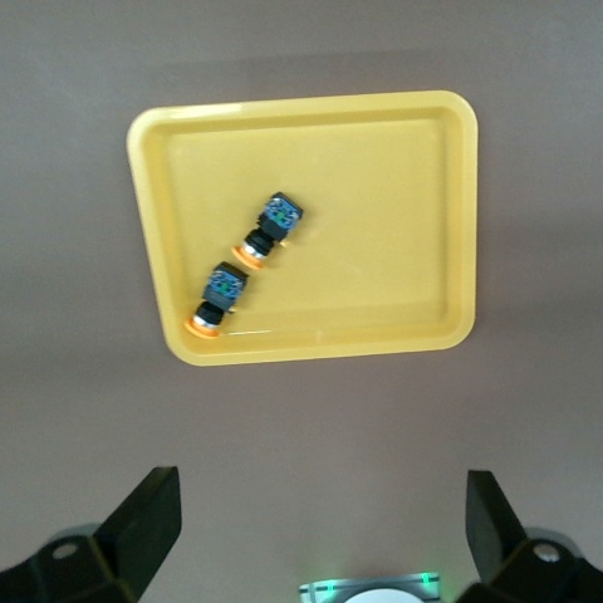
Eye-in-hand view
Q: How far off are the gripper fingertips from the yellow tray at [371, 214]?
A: ~38.5 centimeters
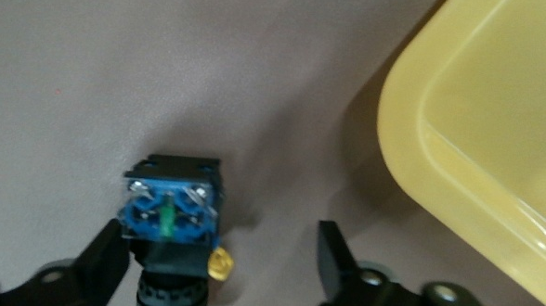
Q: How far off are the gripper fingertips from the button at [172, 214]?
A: ~4.5 centimeters
